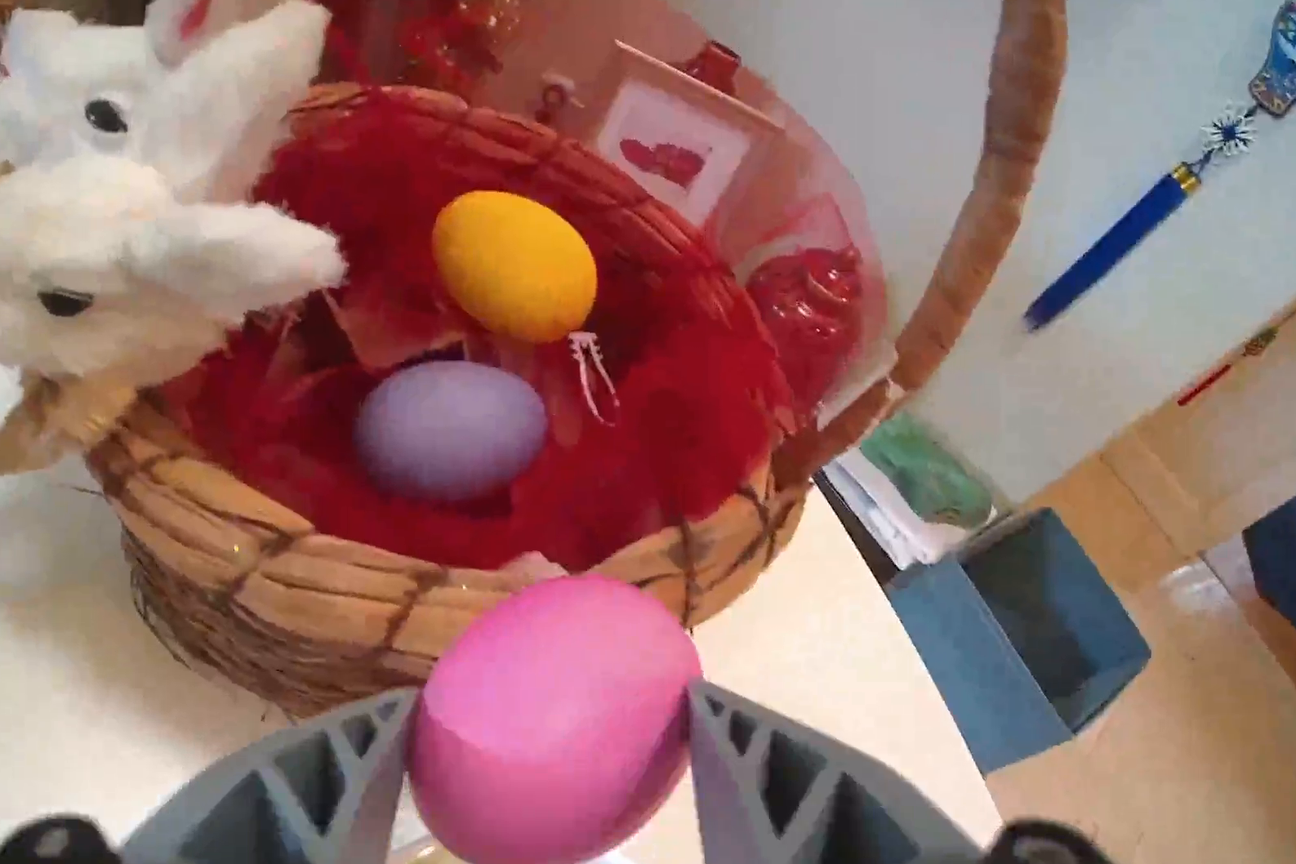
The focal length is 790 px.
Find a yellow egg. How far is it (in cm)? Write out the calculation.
Position in the image: (514, 264)
Edge pixels: (434, 226), (591, 305)
Size in the image = √((591 − 434)² + (305 − 226)²) = 176 px
Real size ≈ 5.2 cm
Distance = focal length × real size ÷ size in the image = 790 × 5.2 ÷ 176 = 23.3 cm
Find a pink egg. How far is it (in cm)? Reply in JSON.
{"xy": [550, 720], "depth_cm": 11.5}
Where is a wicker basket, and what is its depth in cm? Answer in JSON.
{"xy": [310, 619], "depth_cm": 17.1}
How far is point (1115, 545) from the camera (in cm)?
211.4
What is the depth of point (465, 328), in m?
0.242
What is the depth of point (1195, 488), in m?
2.122
